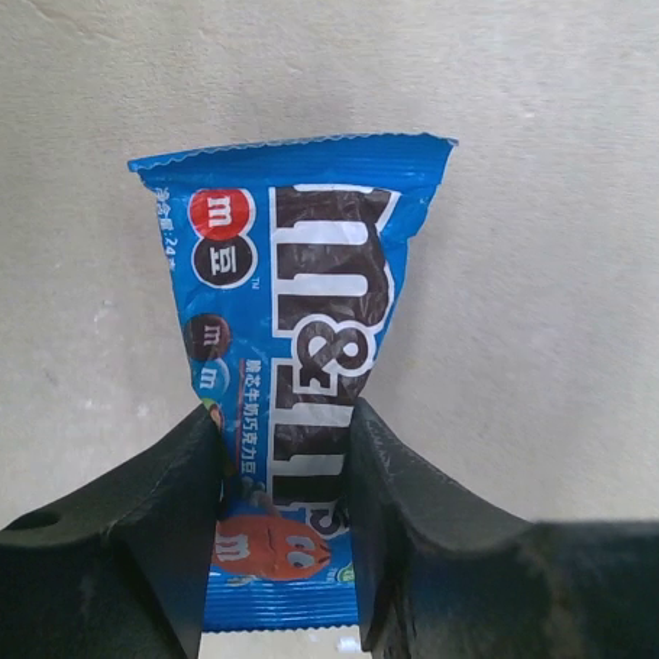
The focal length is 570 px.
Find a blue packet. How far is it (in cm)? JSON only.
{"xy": [287, 232], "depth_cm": 11.9}
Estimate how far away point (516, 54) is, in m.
0.15
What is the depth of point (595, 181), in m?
0.16
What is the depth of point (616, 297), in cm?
16.7
